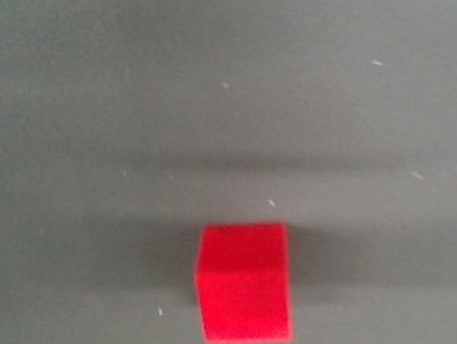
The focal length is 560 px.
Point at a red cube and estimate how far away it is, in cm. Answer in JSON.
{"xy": [245, 282], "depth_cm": 20.8}
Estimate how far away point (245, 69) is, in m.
0.206
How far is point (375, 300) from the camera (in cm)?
25.6
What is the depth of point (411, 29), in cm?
19.9
